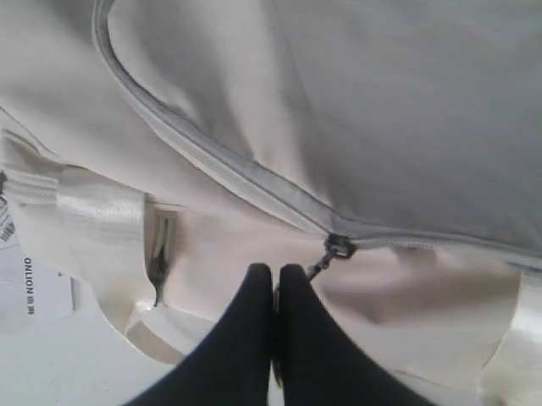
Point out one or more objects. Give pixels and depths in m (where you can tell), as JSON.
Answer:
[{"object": "slider", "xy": [339, 247]}, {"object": "small side zip", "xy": [159, 255]}, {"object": "webbing strap", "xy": [85, 212]}, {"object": "white printed label", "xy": [21, 283], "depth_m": 0.349}]

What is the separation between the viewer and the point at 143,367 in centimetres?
31.2

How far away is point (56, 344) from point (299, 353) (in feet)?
1.051

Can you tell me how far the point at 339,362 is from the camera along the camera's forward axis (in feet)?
0.234

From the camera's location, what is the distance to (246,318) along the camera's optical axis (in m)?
0.086

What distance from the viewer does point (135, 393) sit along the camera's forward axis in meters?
0.308

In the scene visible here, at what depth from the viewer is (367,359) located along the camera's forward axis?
0.073m

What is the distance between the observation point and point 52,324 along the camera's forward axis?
33.4 centimetres

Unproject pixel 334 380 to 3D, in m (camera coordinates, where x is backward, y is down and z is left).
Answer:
(-0.066, 0.031, -0.010)

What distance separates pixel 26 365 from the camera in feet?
1.065

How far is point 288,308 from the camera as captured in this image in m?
0.092

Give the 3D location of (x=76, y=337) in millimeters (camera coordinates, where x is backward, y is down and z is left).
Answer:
(-329, 120, 151)

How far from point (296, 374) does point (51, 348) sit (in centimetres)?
32.4

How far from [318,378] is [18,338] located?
0.350 meters

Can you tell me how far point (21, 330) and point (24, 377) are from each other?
0.036 meters
